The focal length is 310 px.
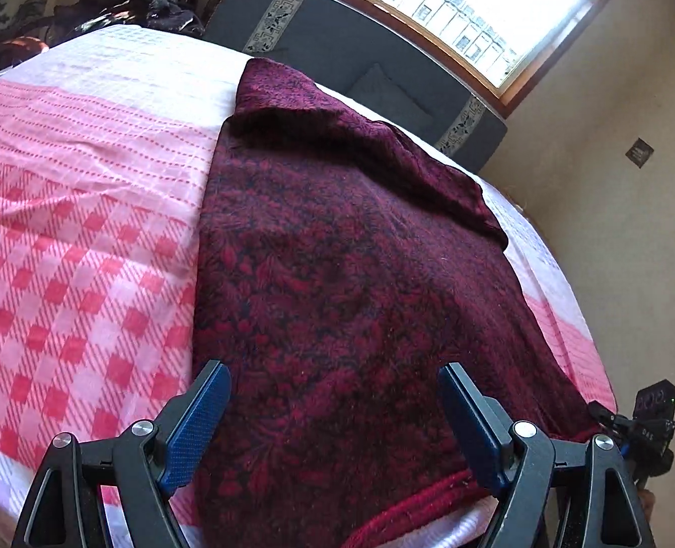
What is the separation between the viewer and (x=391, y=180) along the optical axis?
0.37 m

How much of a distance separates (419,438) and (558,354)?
39.8 cm

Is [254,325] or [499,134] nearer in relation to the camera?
[254,325]

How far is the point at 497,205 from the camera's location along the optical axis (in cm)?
74.5

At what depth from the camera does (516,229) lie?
721 mm

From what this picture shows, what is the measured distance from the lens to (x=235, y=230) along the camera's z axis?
18.2cm

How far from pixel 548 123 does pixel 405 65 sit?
112.2cm

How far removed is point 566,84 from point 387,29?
1255mm

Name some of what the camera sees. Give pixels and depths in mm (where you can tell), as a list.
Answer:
- pink checked bedspread (55, 252)
- maroon garment (331, 267): 199 mm

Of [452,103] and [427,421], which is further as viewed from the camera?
[452,103]

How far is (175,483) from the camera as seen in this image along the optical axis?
0.06 meters

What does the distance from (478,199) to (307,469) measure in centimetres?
49.2

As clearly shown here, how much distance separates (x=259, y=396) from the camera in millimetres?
126

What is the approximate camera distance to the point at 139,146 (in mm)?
202

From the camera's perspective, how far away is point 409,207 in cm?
36.2

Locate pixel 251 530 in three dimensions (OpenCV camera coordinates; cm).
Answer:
(-3.5, 10.5, 9.1)

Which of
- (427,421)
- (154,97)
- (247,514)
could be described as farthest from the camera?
(154,97)

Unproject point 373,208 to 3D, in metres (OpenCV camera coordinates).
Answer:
(0.033, -0.059, 0.274)
